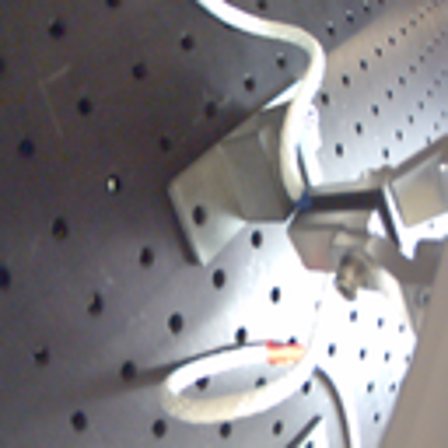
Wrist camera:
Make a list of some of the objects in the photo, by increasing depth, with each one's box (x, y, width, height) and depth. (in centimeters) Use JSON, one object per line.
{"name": "white cable", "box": [161, 304, 165, 120], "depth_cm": 12.2}
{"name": "white cable", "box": [196, 0, 130, 203], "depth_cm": 13.6}
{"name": "metal bracket", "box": [168, 108, 122, 158], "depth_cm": 15.7}

